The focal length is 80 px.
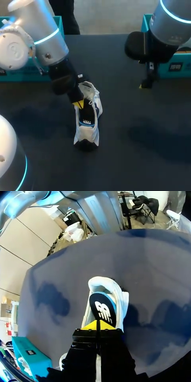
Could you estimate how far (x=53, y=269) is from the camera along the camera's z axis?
0.43m

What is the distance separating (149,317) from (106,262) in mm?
235

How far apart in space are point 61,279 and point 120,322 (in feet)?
1.07

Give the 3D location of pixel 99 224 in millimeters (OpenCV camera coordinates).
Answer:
(31, -503, 543)

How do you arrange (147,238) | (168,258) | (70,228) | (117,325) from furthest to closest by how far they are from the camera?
1. (70,228)
2. (147,238)
3. (168,258)
4. (117,325)

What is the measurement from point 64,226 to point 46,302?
2.88 m

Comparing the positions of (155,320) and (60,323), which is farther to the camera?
(60,323)

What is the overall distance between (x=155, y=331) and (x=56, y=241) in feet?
10.01

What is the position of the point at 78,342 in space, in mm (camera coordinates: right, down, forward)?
(-17, 55, 69)

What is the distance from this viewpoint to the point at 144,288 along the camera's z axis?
21.7 centimetres

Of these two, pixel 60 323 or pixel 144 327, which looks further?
pixel 60 323

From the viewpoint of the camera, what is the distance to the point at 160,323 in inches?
6.46

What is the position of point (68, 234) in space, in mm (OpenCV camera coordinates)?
(-739, -1386, 1856)

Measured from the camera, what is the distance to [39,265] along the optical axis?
56.8cm

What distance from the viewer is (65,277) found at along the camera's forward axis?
368 millimetres

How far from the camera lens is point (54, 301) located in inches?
13.74

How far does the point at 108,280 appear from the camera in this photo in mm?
146

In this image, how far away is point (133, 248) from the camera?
0.27 m

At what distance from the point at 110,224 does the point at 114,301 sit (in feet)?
2.21

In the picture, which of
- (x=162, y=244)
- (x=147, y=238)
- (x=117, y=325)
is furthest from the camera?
(x=147, y=238)

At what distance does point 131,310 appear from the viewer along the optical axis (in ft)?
0.70

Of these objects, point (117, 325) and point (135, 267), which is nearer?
point (117, 325)

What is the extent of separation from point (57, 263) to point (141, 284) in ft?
1.41
